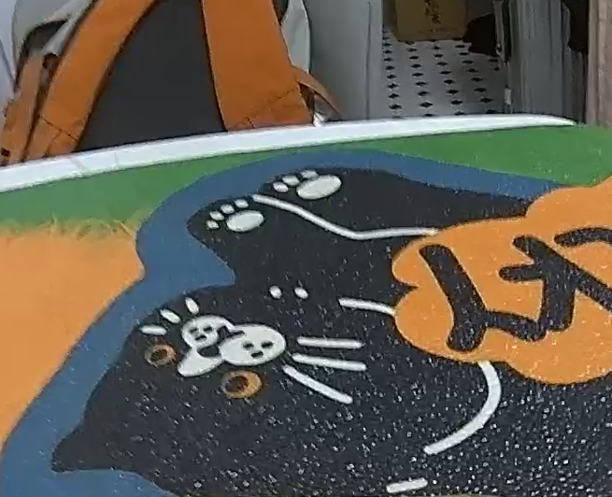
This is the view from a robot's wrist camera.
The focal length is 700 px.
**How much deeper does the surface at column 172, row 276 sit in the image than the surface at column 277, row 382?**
5.7 centimetres.

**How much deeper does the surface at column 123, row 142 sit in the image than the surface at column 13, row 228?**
28.0 centimetres.

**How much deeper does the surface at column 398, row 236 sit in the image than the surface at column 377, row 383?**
6.5 centimetres.

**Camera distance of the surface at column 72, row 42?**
67.2 centimetres.

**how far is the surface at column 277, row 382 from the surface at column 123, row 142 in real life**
45.0 centimetres.

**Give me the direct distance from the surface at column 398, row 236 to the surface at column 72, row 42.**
52.6 centimetres.

